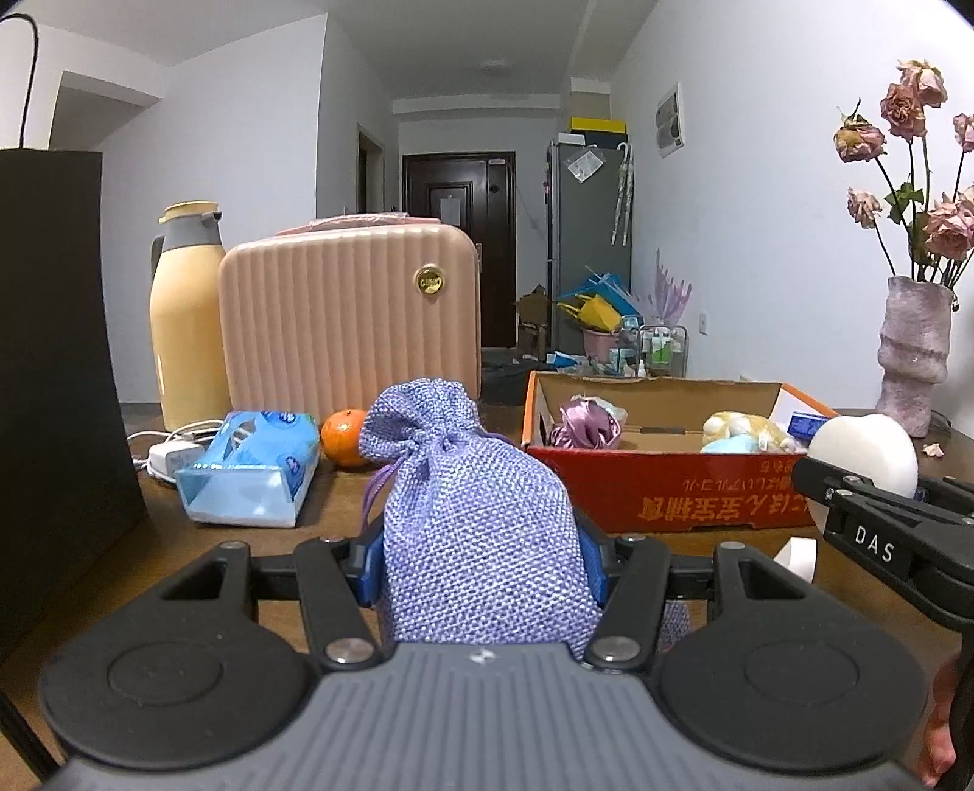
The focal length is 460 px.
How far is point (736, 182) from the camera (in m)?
1.368
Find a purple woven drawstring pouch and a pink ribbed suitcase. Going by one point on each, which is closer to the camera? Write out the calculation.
Purple woven drawstring pouch: pixel (485, 564), depth ≈ 10.4 cm
Pink ribbed suitcase: pixel (333, 314), depth ≈ 46.3 cm
Compare the depths: 10.4 < 46.3
Closer to the camera: purple woven drawstring pouch
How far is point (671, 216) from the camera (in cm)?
209.5
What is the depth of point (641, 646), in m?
0.060
